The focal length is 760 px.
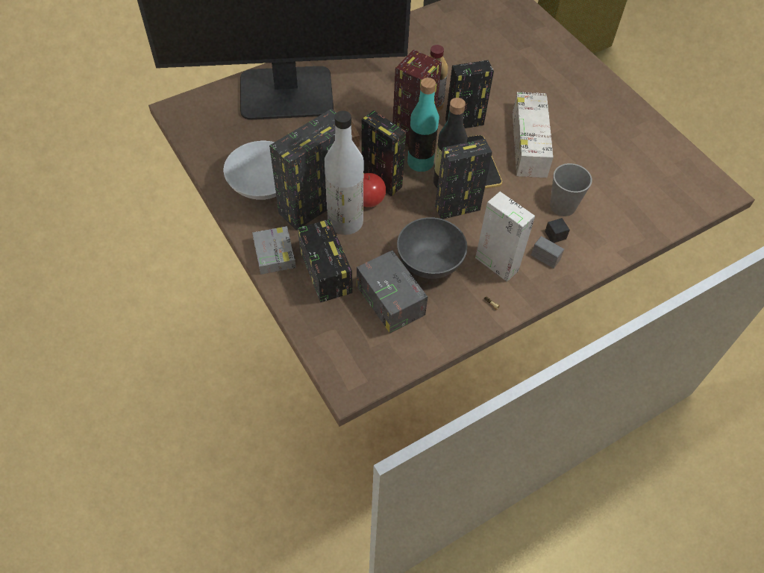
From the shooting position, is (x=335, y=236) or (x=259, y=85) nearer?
(x=335, y=236)

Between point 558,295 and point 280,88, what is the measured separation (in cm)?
83.4

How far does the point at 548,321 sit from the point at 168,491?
1.209m

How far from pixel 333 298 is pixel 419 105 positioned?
1.447 ft

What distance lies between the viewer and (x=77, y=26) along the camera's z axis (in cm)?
307.1

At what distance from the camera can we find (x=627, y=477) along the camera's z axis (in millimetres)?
2076

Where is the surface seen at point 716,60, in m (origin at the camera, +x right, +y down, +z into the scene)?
(1.340, -0.904, 3.051)

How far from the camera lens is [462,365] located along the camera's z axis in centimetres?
225.5

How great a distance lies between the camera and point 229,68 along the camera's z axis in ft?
9.694

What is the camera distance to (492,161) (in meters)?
1.727

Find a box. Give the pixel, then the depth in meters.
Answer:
[303,169], 1.487 meters

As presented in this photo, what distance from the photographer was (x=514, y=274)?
5.114ft

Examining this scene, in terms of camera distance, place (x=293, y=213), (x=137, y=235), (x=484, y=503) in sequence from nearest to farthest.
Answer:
(x=293, y=213), (x=484, y=503), (x=137, y=235)

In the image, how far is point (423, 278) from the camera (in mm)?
1553

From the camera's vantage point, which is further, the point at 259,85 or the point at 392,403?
the point at 392,403

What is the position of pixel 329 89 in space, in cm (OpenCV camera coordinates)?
(-12.7, -47.5, 184.2)

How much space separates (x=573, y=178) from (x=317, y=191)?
0.550 meters

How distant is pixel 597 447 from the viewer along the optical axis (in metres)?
2.055
